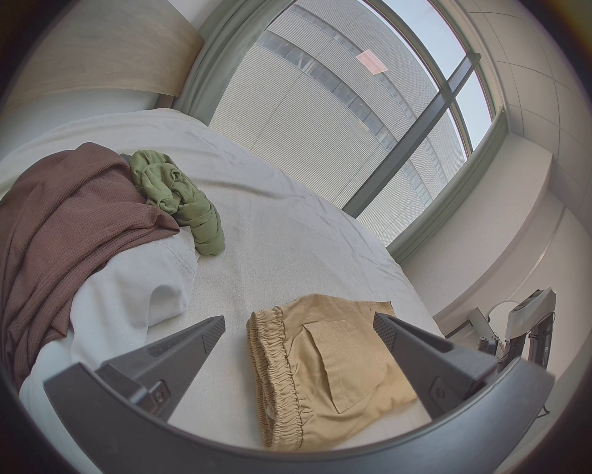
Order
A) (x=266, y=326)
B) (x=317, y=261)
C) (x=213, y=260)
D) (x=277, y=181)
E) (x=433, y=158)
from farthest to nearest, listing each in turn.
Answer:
1. (x=433, y=158)
2. (x=277, y=181)
3. (x=317, y=261)
4. (x=213, y=260)
5. (x=266, y=326)

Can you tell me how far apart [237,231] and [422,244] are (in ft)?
6.92

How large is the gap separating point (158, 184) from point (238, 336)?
22.0cm

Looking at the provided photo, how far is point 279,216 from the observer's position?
466 mm

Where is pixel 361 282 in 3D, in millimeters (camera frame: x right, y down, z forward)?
(209, 147, 482)

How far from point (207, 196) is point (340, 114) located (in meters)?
1.18

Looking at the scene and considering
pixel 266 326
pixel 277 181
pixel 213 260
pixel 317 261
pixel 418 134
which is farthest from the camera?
pixel 418 134

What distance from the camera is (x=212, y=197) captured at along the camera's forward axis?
0.33 metres

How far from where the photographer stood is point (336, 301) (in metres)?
0.28

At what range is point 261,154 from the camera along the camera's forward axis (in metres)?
1.06

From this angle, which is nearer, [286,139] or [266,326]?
[266,326]

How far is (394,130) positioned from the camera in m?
1.09

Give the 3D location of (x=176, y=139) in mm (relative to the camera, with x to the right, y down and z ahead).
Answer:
(-411, -338, 416)

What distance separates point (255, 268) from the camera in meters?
0.27

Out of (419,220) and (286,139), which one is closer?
(286,139)

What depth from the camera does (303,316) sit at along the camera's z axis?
0.20 metres

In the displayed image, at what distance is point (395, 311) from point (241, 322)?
0.53 metres

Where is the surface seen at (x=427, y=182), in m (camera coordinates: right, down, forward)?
(1.361, -0.562, 1.315)

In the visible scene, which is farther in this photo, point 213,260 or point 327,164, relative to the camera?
point 327,164

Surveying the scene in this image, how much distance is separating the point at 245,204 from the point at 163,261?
0.941ft

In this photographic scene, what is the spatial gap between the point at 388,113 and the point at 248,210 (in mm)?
1432

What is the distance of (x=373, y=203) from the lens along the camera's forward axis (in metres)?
1.39

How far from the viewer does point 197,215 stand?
197mm
